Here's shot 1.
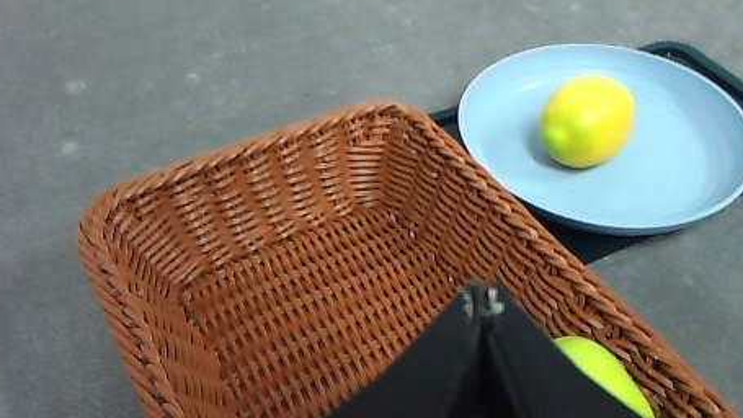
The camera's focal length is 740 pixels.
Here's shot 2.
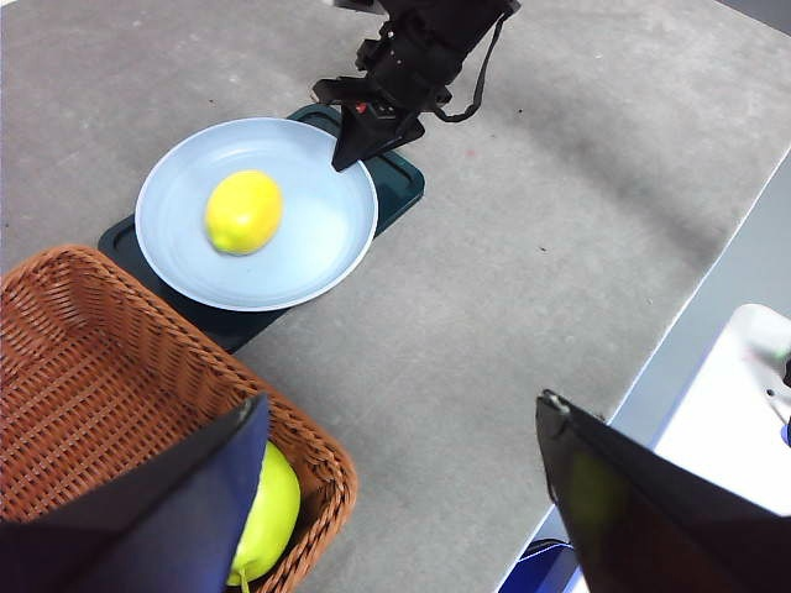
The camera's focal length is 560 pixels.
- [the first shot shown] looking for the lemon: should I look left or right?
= right
